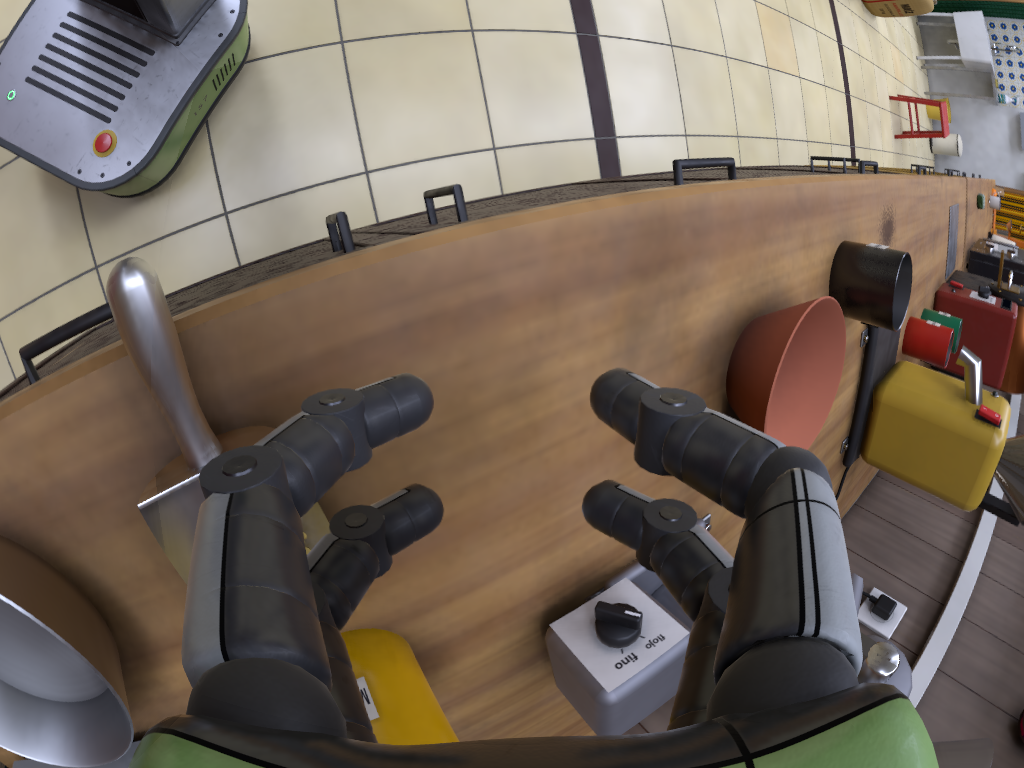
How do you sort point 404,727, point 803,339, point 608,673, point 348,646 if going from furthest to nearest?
point 803,339, point 608,673, point 348,646, point 404,727

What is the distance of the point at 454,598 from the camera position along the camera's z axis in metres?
0.283

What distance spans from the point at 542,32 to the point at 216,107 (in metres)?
0.848

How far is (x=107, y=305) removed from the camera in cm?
21.6

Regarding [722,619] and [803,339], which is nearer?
[722,619]

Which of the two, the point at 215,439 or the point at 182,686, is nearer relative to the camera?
the point at 215,439

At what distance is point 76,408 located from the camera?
0.141m

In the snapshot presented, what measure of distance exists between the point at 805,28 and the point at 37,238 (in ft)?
10.102

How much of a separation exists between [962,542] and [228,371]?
1.185m

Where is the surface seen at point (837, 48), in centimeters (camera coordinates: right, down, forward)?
(189.2, -195.0, 167.9)

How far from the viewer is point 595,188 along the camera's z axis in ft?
2.506

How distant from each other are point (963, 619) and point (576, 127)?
4.804 feet

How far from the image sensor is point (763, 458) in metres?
0.079

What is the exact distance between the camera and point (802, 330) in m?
0.360

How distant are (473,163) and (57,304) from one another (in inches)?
41.52

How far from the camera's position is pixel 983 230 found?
1.440 meters

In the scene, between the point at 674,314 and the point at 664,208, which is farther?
the point at 674,314

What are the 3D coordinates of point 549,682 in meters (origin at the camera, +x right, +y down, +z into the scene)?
(0.037, 0.291, 0.383)

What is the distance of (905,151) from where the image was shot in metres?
2.519

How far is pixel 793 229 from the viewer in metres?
0.350

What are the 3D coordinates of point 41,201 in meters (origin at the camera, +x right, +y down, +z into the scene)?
(-1.015, -0.394, 0.557)

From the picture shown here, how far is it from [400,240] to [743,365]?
26.7 centimetres

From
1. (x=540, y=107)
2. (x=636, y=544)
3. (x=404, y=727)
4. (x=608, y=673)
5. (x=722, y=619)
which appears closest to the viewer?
(x=722, y=619)
